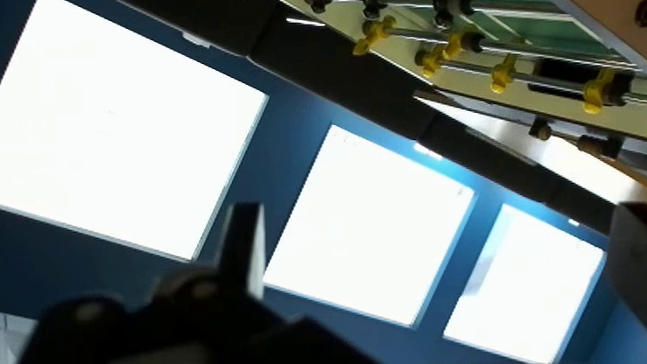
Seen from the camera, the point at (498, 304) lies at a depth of 15.2 ft.
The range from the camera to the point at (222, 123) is 11.0 ft.
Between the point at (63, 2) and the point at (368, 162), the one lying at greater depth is the point at (368, 162).
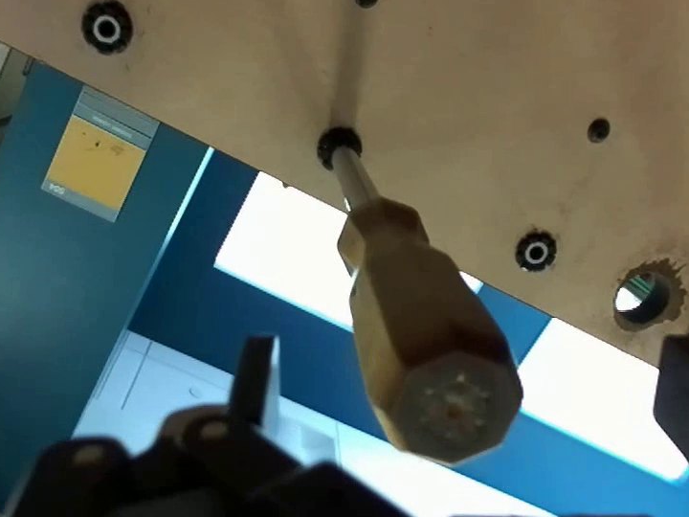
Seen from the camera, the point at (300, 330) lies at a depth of 12.6 ft.
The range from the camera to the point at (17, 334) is 7.8 ft.
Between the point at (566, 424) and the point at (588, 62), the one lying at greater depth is the point at (566, 424).
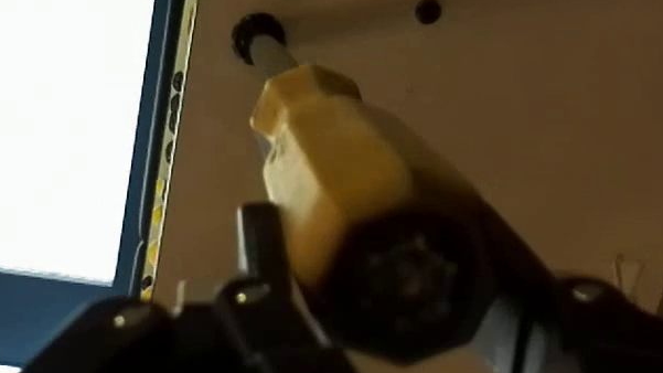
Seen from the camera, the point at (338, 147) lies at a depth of 0.5 ft.
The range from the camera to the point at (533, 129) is 1.5 ft.
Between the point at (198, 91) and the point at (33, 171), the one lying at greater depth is the point at (33, 171).
